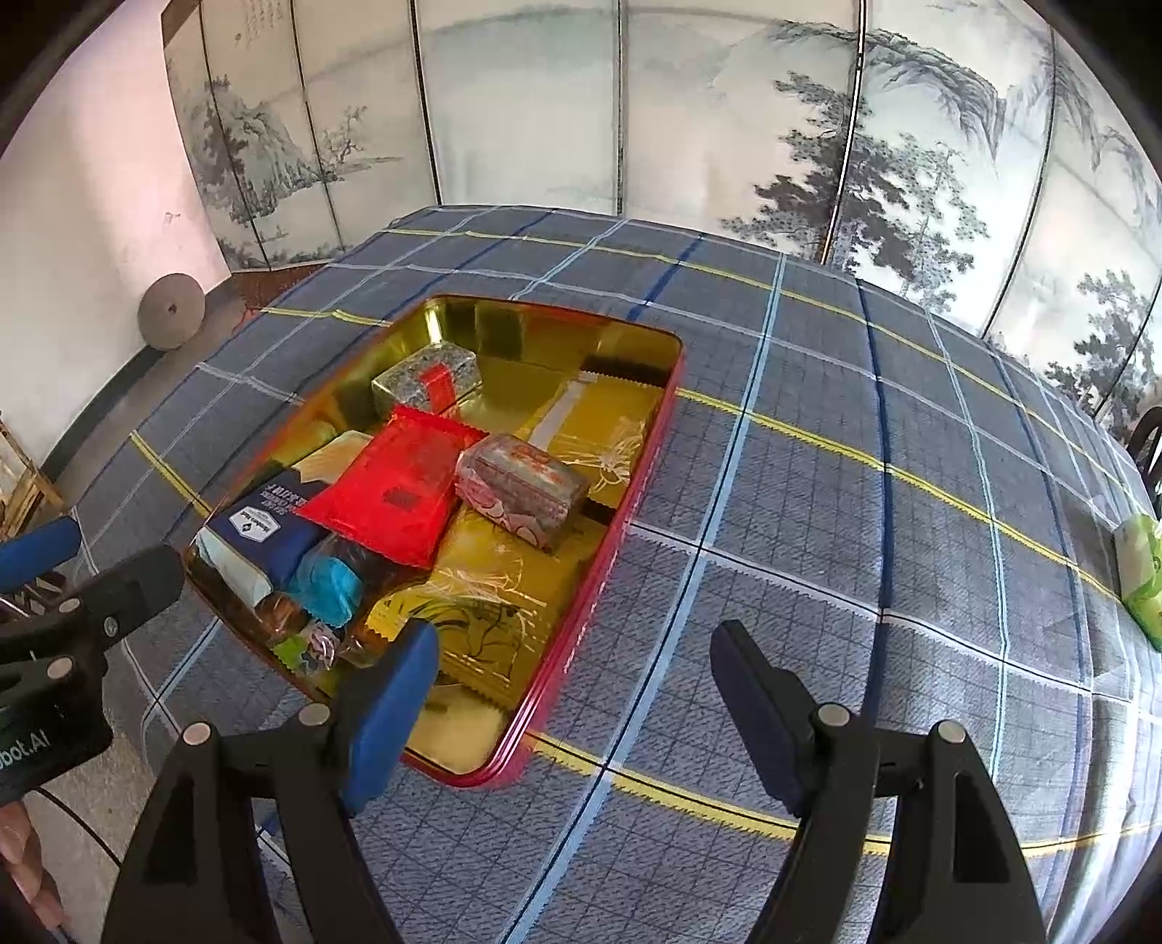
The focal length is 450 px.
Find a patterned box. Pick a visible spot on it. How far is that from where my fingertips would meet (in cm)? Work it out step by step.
Where the fingertips would meet: pixel (576, 624), depth ≈ 12.9 cm
Patterned box: pixel (523, 487), depth ≈ 17.2 cm
Ahead = object depth - fingertip depth = 17.2 - 12.9 = 4.3 cm
Right of the fingertips ≈ -2.0 cm
Down from the fingertips ≈ -4.2 cm
Straight-line distance = √(ahead² + right² + down²) = √(4.3² + (-2.0)² + (-4.2)²) = 6.3 cm
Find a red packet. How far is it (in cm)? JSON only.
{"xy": [400, 494], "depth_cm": 17.7}
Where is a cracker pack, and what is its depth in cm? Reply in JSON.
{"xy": [262, 531], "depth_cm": 16.2}
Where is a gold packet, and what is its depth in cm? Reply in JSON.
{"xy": [494, 603], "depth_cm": 15.8}
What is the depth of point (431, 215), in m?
0.56
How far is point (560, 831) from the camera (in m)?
0.13
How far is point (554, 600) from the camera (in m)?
0.17
